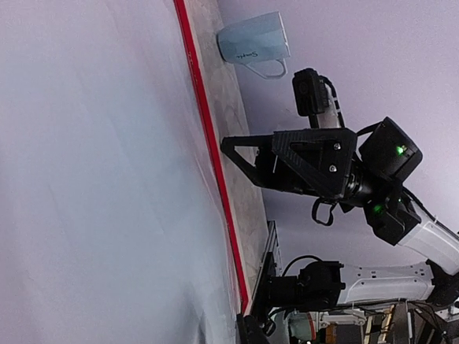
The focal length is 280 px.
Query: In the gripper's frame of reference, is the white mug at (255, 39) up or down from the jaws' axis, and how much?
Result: up 5.0 inches
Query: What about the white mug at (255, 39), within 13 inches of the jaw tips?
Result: no
